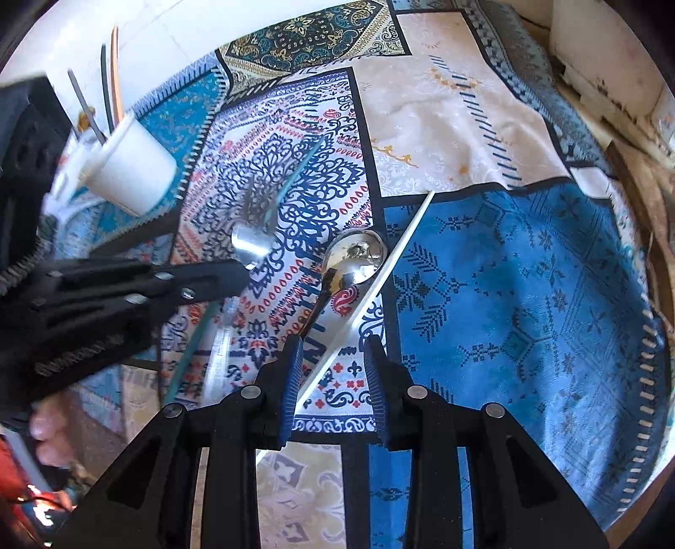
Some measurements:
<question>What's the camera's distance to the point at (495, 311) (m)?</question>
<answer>0.119 m</answer>
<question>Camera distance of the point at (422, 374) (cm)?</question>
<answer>12.1 cm</answer>
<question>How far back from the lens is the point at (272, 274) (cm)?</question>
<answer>15.8 cm</answer>
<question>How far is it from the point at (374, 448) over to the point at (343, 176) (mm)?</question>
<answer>167 mm</answer>
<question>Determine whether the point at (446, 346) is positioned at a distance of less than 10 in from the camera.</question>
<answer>yes</answer>
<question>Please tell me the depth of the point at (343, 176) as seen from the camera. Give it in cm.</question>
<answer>16.5 cm</answer>
